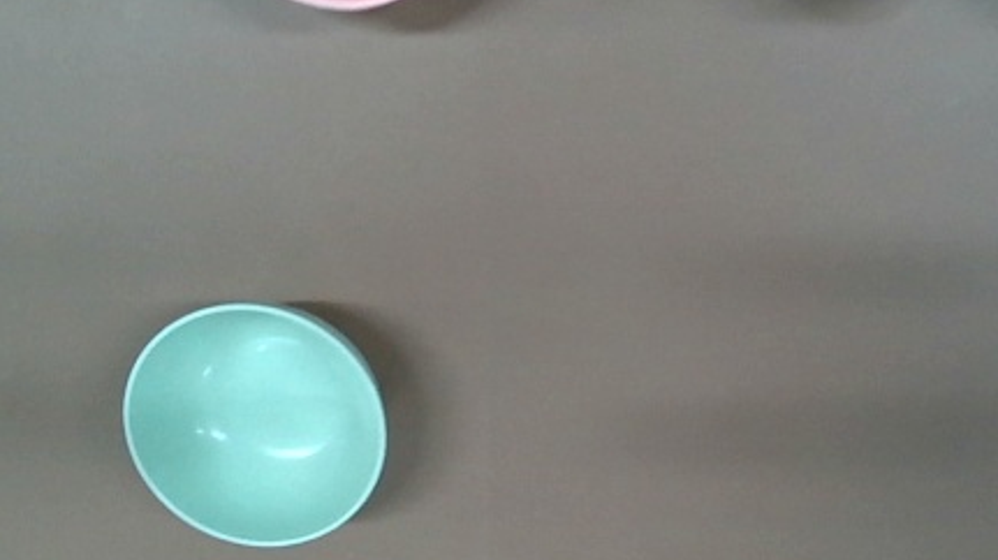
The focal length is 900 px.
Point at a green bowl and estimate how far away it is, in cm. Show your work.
Position in the image: (253, 413)
Endpoints: (126, 424), (385, 424)
Size in pixels = 385 - 126 = 259 px
Physical size ≈ 13.5 cm
Depth = focal length * physical size / size in pixels = 900 * 13.5 / 259 = 46.9 cm
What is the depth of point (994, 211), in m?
0.48
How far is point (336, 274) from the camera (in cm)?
49.3
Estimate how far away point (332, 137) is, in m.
0.47
